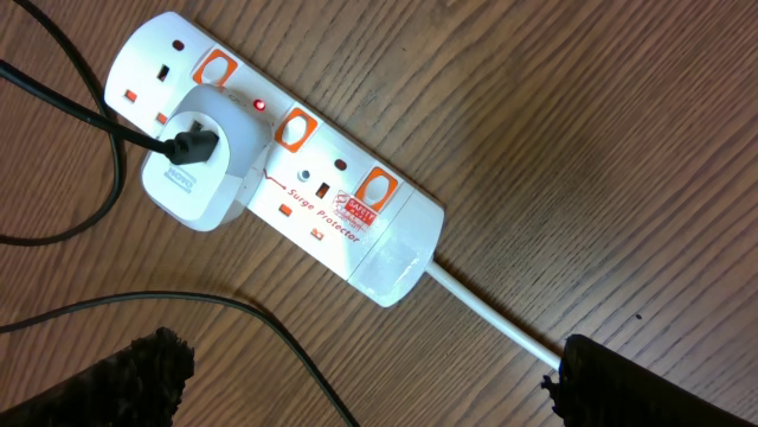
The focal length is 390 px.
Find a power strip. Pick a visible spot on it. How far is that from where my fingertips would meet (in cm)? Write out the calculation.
Where the fingertips would meet: pixel (374, 353), depth ≈ 9.5 cm
Power strip: pixel (333, 197), depth ≈ 20.9 cm
Ahead = object depth - fingertip depth = 20.9 - 9.5 = 11.4 cm
Right of the fingertips ≈ -2.3 cm
Down from the fingertips ≈ -4.3 cm
Total distance = sqrt(ahead^2 + right^2 + down^2) = sqrt(11.4^2 + (-2.3)^2 + (-4.3)^2) = 12.4 cm
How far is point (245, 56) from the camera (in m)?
0.23
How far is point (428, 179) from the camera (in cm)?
22.6
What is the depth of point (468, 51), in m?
0.21
